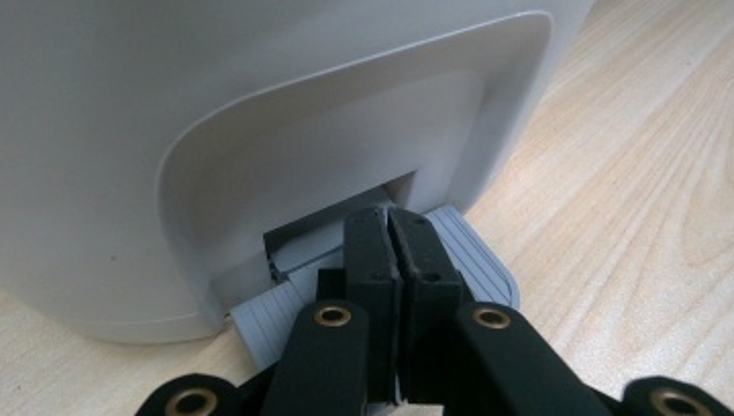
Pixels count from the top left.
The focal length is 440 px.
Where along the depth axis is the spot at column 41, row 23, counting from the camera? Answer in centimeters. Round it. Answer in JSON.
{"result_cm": 4}
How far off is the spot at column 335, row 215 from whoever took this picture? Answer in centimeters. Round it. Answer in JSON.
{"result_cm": 11}
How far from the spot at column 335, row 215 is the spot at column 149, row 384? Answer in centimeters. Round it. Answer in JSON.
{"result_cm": 6}
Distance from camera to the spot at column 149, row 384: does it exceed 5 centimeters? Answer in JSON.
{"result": true}
